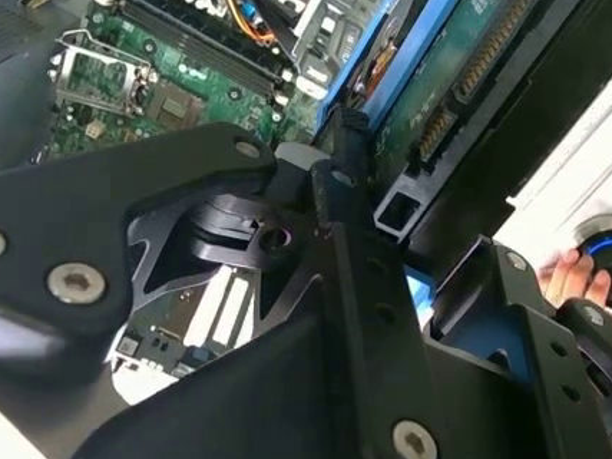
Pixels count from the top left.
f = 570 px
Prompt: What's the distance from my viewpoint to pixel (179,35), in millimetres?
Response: Close to 426 millimetres.

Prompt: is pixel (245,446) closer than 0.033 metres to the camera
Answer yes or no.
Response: no

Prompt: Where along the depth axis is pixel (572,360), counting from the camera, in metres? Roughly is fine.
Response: Somewhere near 0.09 metres.

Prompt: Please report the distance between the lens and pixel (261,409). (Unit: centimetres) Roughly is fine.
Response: 7 centimetres from the camera.

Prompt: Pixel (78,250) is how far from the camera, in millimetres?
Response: Somewhere near 74 millimetres.

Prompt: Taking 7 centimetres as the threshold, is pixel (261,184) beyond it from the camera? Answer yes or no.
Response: yes

